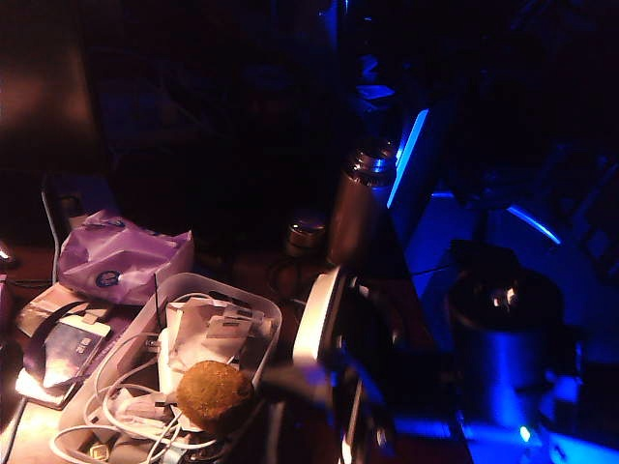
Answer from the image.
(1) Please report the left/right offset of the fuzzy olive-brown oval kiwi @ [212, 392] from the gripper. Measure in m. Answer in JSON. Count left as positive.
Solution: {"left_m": 0.088}
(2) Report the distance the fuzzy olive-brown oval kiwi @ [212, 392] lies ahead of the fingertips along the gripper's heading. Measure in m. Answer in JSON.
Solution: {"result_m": 0.211}
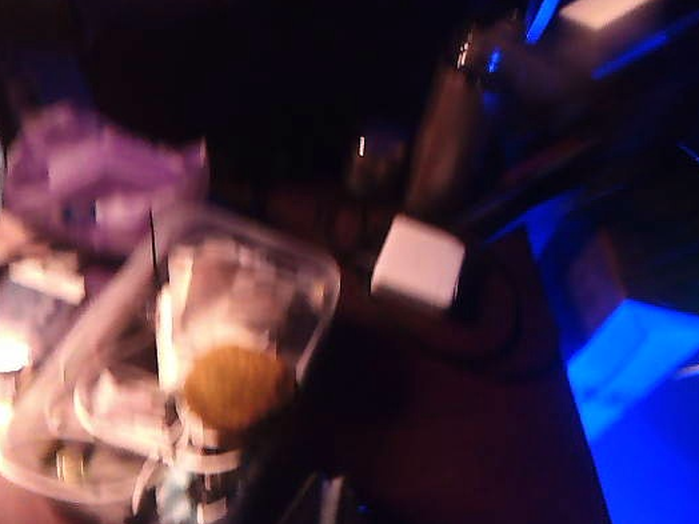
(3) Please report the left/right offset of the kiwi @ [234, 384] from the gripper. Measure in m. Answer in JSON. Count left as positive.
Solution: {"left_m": 0.086}
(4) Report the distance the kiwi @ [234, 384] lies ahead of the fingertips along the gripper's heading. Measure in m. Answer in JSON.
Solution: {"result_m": 0.214}
